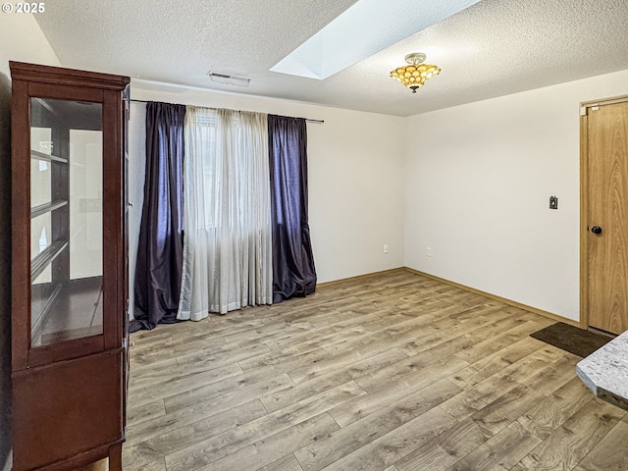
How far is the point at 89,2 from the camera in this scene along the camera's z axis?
5.66 feet

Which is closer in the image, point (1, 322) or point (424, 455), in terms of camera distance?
point (1, 322)

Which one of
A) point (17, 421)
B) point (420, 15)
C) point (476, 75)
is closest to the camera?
point (17, 421)

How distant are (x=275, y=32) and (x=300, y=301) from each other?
8.93 ft

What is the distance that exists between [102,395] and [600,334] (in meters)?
3.90

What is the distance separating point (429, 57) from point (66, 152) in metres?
2.47

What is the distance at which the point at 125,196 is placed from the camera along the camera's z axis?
1743 mm

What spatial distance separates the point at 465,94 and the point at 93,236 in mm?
3770

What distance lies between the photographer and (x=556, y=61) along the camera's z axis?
2.57m

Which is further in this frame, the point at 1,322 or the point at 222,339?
the point at 222,339

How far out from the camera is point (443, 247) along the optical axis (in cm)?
453

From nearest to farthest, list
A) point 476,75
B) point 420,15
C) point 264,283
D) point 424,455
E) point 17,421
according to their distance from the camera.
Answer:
point 17,421 < point 424,455 < point 420,15 < point 476,75 < point 264,283

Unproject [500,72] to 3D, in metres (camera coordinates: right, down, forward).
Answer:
(1.63, -1.43, 2.83)

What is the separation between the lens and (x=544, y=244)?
11.2ft

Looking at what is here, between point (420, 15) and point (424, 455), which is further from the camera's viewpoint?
point (420, 15)

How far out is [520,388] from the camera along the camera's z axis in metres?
2.20

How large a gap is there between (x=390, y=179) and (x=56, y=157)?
4159 millimetres

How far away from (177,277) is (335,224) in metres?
2.10

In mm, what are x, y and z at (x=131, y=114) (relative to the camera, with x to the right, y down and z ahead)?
(-1714, -1141, 3057)

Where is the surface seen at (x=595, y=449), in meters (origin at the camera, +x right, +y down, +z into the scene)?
(1.45, 1.11, 1.68)

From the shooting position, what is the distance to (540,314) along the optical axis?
3436mm

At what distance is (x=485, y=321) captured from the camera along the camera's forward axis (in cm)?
328

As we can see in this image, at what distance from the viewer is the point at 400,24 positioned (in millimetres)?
2186
